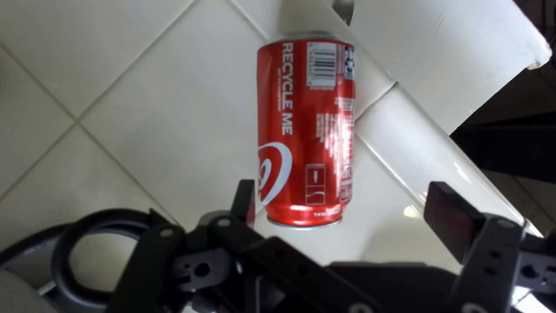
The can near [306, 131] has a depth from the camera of 0.192 m.
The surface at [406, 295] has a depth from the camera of 0.084 m.
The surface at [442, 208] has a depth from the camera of 0.143 m.
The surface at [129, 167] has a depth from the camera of 0.263 m.
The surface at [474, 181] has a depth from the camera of 0.253 m.
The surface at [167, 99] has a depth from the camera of 0.256 m.
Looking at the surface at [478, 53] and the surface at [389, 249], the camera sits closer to the surface at [389, 249].
